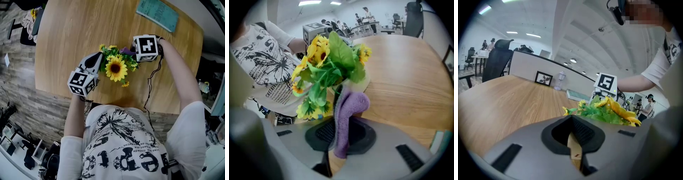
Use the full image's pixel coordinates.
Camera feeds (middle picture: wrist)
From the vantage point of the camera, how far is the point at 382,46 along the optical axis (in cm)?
19.2

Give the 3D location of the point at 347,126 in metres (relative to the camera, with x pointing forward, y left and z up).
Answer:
(0.083, -0.011, -0.068)

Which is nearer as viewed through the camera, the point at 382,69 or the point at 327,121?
the point at 327,121

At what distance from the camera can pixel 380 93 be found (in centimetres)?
11.9

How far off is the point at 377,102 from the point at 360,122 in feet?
0.256

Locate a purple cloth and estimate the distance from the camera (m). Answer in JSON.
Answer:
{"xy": [348, 109], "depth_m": 0.087}

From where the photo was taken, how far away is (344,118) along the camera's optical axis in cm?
8.5

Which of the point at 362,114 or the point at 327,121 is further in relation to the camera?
the point at 362,114

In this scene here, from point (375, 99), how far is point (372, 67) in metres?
0.117

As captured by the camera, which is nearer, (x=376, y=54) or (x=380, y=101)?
(x=380, y=101)

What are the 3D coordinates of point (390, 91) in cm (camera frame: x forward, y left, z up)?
(10.8, -12.7, -0.7)

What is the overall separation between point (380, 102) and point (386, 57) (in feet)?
0.606

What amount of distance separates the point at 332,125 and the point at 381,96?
0.133 metres

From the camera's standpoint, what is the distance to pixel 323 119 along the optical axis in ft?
0.282

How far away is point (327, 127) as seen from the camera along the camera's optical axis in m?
0.070

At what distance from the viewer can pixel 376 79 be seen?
0.142 metres

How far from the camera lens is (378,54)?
0.598 ft

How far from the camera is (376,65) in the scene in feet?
0.534
